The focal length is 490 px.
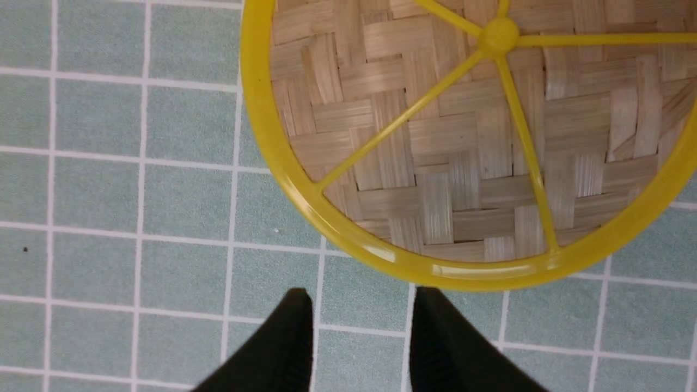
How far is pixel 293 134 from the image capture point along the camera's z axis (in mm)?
225

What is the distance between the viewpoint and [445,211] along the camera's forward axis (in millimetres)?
222

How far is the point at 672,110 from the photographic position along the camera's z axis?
0.713ft

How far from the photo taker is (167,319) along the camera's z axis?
0.834ft

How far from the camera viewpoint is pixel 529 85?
205 mm

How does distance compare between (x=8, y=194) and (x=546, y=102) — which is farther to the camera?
(x=8, y=194)

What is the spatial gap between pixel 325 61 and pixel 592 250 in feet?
0.488

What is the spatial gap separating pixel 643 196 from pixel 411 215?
0.105 m

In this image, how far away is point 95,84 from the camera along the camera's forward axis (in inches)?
9.62

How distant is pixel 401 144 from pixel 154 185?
0.126 meters

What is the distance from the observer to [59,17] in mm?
242

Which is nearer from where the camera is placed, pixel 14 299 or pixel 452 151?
pixel 452 151

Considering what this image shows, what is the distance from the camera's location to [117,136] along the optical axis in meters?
0.246

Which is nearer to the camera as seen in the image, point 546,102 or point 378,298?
point 546,102

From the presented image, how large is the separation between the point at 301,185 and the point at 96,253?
115 millimetres

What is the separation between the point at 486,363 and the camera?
0.082 m

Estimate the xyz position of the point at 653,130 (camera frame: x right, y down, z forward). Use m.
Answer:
(0.133, -0.032, 0.217)

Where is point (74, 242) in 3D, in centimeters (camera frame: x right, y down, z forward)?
(-14.1, 2.0, 25.2)

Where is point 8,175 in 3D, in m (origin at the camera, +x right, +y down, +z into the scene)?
(-0.173, -0.014, 0.250)

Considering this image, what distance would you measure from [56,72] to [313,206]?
14.5cm

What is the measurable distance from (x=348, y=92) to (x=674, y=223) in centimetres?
17.2
